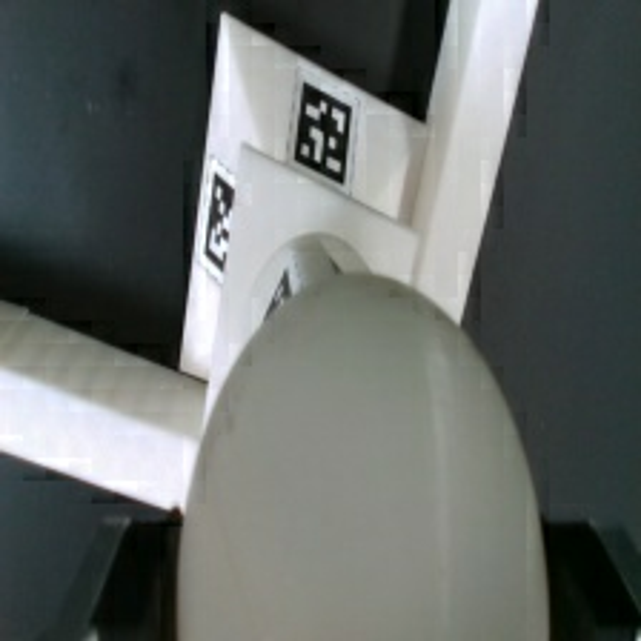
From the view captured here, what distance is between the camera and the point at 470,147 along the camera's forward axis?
16.5 cm

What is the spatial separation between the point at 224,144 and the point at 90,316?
0.077m

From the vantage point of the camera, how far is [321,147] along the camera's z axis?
168 millimetres

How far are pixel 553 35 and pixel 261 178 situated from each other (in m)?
0.138

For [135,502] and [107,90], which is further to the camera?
[135,502]

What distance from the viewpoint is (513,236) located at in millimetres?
207

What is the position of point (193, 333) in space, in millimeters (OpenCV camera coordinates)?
(-54, 4, 187)

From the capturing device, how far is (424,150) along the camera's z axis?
0.180 metres

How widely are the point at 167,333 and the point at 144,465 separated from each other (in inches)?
1.48

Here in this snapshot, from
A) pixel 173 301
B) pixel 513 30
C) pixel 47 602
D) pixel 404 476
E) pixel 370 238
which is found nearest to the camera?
pixel 404 476

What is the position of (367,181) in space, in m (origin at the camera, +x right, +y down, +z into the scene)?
(0.017, -0.029, 0.176)

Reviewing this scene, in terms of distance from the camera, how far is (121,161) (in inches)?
7.19

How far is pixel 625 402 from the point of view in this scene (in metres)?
0.232

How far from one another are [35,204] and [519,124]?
0.664 feet

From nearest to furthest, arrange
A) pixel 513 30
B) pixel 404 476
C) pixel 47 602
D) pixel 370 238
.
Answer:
pixel 404 476 < pixel 370 238 < pixel 513 30 < pixel 47 602

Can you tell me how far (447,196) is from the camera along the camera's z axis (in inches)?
6.59

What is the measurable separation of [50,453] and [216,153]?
8.8 centimetres

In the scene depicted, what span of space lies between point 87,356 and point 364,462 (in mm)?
156

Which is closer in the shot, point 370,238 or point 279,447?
point 279,447

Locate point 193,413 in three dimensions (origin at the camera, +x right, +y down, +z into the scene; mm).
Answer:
(-53, 22, 183)

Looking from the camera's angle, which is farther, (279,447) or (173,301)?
(173,301)

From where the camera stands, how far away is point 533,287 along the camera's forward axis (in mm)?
213

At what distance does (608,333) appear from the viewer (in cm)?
22.2
